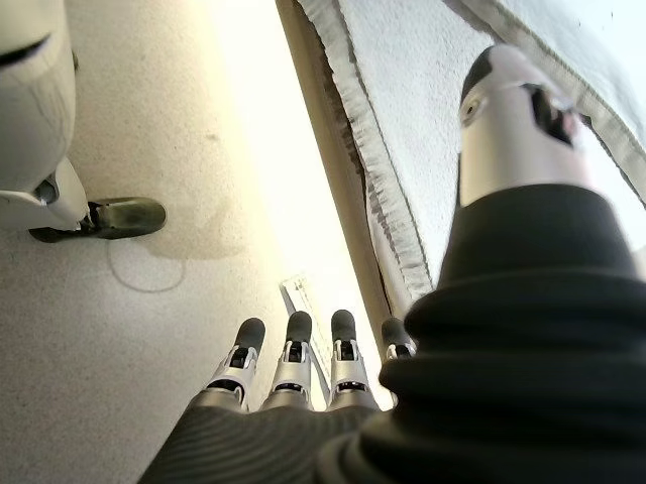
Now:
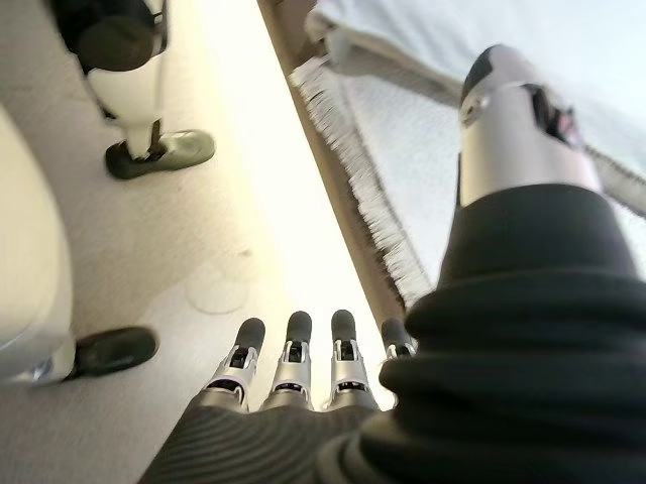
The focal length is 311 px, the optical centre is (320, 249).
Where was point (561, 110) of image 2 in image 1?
on the gripper
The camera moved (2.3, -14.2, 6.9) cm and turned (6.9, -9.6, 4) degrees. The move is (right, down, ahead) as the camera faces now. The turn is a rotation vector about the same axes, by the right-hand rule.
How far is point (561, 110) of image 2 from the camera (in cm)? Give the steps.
Same point in image 1: it moves with the camera, so can't triangulate
Depth by eye ≈ 6.5 cm
